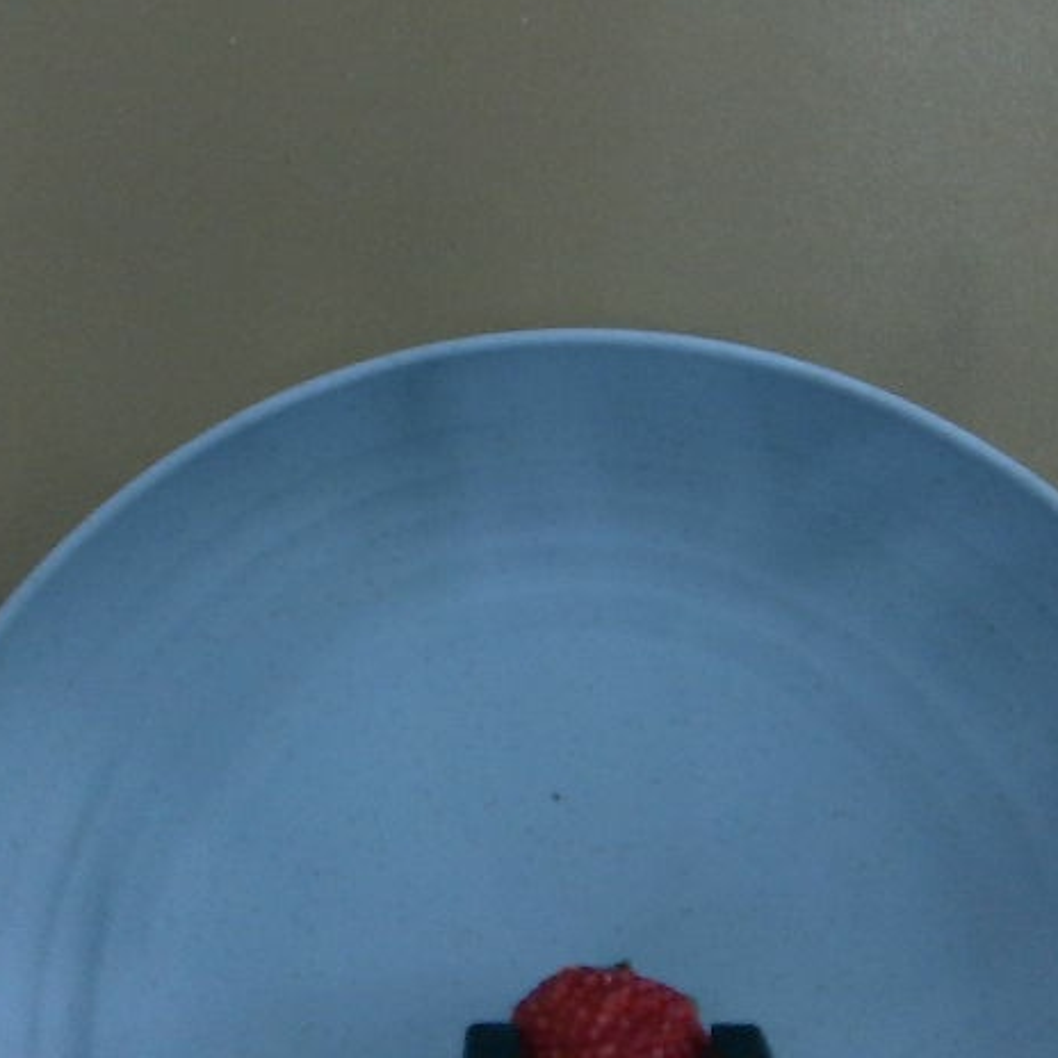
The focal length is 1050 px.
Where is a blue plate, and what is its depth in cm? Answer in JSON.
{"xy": [511, 657], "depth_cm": 18.4}
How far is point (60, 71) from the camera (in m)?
0.22
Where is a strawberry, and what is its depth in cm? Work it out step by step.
Position in the image: (589, 1011)
Edge pixels: (516, 1011), (696, 1011)
Size in the image = 696 - 516 = 180 px
True size ≈ 2.4 cm
Distance from the camera = focal length × true size / size in the image = 1050 × 2.4 / 180 = 14.0 cm
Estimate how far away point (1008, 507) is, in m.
0.16
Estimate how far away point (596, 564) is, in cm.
18.4
